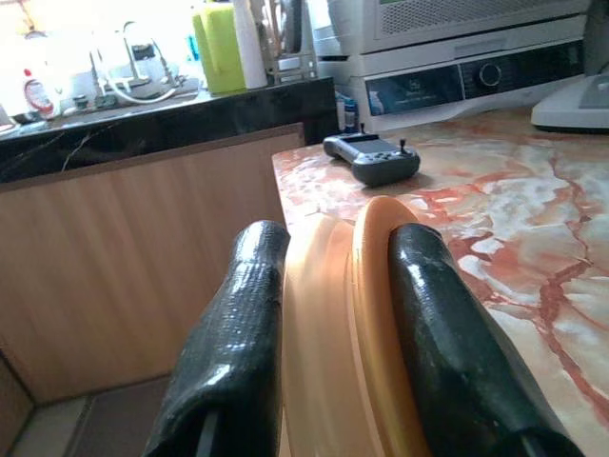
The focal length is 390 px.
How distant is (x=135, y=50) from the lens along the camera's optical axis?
1194 millimetres

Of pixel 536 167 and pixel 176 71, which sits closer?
pixel 536 167

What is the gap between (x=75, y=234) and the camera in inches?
37.06

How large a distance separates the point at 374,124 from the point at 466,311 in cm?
80.7

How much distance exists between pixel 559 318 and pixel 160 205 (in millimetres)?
887

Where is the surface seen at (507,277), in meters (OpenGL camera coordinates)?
(0.148, -0.035, -0.275)

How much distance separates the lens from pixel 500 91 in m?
0.804

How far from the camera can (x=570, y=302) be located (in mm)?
242

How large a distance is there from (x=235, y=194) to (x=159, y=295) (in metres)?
0.359

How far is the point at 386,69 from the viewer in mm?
794

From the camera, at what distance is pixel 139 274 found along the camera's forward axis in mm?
1009

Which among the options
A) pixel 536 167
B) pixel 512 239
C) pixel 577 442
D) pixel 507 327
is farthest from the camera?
pixel 536 167

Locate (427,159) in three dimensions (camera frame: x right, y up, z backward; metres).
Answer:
(0.178, 0.101, -0.549)

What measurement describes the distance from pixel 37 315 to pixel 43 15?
0.892 metres

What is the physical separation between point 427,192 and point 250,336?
16.21 inches

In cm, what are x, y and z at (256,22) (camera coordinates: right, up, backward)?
(-11.3, 48.8, -89.2)

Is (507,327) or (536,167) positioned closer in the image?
(507,327)

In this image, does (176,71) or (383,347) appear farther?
(176,71)

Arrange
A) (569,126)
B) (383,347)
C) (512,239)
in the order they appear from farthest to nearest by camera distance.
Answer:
(569,126)
(512,239)
(383,347)

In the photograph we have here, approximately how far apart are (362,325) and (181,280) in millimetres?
1025

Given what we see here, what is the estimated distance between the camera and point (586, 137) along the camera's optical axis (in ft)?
1.705

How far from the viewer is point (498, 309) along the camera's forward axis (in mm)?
246

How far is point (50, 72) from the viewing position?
120.3cm
